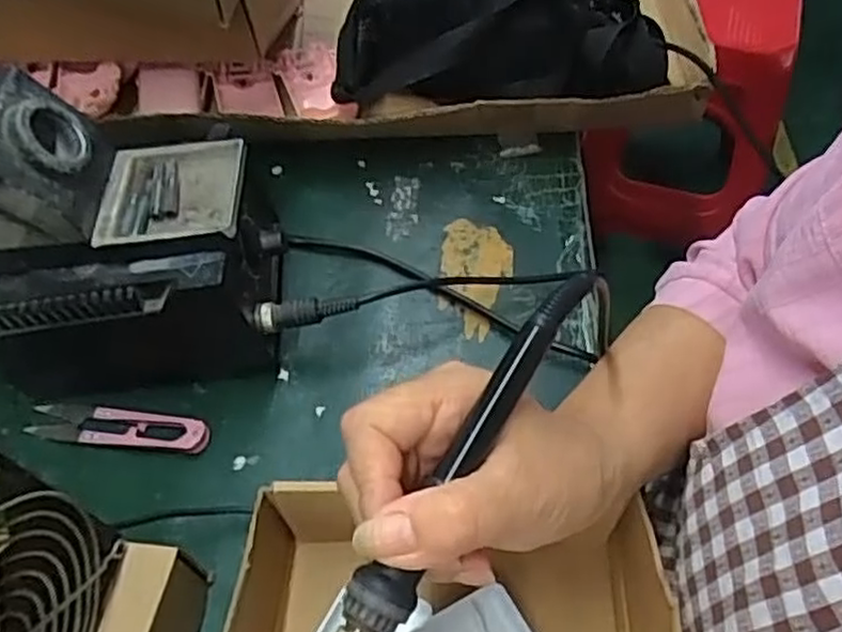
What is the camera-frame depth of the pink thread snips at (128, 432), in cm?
42.4
